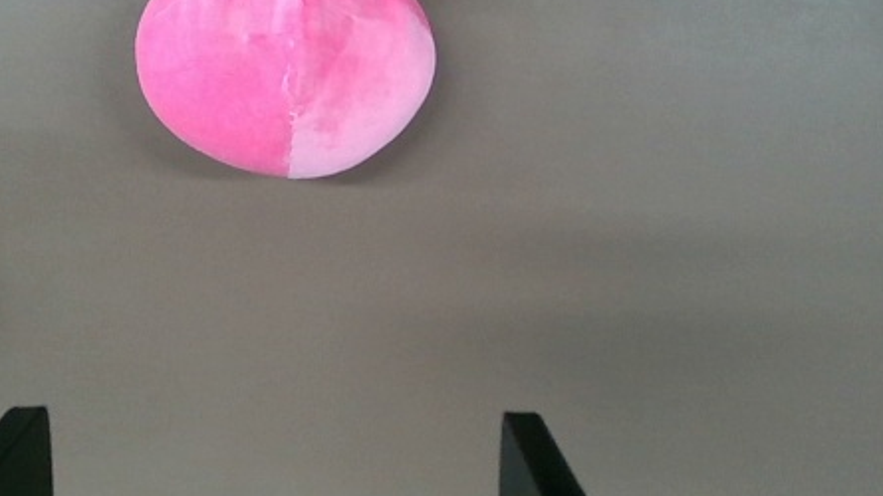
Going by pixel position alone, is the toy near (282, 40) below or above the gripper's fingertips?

The toy near (282, 40) appears above the gripper's fingertips in the picture.

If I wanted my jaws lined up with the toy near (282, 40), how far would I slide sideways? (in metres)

Around 0.015 metres to the left.

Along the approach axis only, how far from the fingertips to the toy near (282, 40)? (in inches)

10.9 inches in the pointing direction.

